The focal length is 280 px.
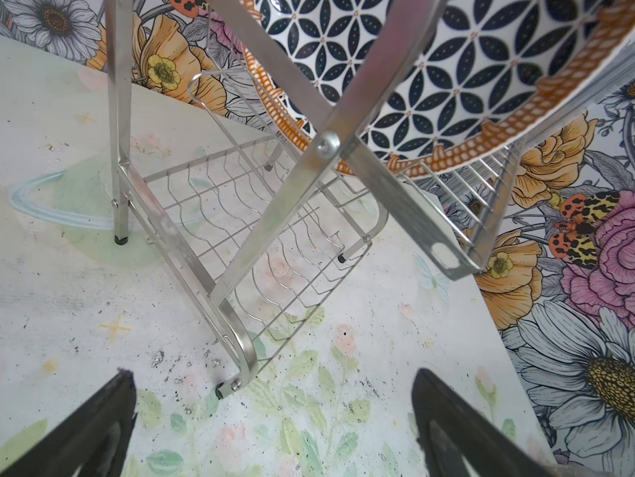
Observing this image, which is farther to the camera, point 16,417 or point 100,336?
point 100,336

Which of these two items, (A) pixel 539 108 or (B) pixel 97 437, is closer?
(B) pixel 97 437

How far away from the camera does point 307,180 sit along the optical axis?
0.125 m

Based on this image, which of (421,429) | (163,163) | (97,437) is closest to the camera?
(97,437)

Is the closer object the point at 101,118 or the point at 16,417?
the point at 16,417

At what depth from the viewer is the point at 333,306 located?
49.7 centimetres

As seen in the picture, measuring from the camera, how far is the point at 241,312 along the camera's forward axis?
39.8cm

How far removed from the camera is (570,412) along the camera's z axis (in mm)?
681

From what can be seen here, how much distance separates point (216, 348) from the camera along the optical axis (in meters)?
0.355

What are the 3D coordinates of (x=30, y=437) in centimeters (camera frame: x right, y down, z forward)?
(-26.3, 17.1, 22.8)

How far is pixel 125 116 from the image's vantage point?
203 millimetres

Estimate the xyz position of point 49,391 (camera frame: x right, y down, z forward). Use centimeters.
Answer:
(-26.6, 14.2, 24.7)

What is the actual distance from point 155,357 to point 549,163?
3.017 feet

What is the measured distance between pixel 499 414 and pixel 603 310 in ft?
0.970

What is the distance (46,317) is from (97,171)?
20.3 cm

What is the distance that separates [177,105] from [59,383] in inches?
18.35

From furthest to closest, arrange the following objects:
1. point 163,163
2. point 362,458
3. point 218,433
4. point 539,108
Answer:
point 163,163, point 362,458, point 218,433, point 539,108

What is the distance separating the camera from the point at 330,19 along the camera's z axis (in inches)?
7.32

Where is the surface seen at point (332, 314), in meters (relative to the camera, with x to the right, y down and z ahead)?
(0.021, 0.119, 0.489)

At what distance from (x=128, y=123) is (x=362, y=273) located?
0.463 m

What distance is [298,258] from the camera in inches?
19.82

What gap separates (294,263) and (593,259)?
0.637 m

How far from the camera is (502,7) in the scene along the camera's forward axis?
15.0 centimetres
